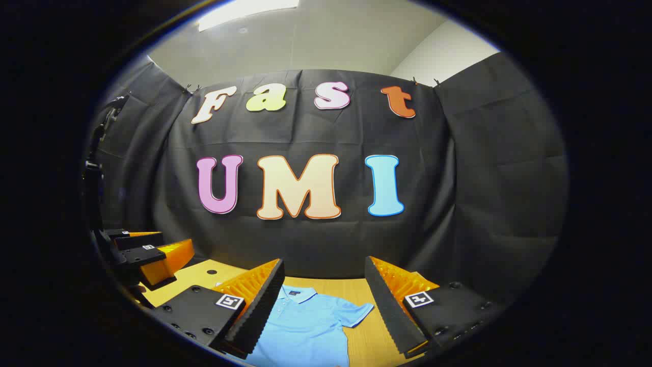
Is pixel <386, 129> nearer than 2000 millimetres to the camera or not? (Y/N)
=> Y
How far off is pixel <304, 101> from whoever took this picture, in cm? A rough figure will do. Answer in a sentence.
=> The range from the camera to pixel <304, 101> is 76 centimetres.
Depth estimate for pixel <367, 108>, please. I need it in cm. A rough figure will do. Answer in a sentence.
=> Along the camera's viewing axis, pixel <367, 108> is 78 centimetres out.
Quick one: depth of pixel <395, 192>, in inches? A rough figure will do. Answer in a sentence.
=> Along the camera's viewing axis, pixel <395, 192> is 28 inches out.
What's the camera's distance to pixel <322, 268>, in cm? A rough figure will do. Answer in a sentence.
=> The distance from the camera to pixel <322, 268> is 66 centimetres.
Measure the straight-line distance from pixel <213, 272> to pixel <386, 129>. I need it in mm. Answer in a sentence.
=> distance from pixel <213, 272> to pixel <386, 129> is roughly 1199 millimetres
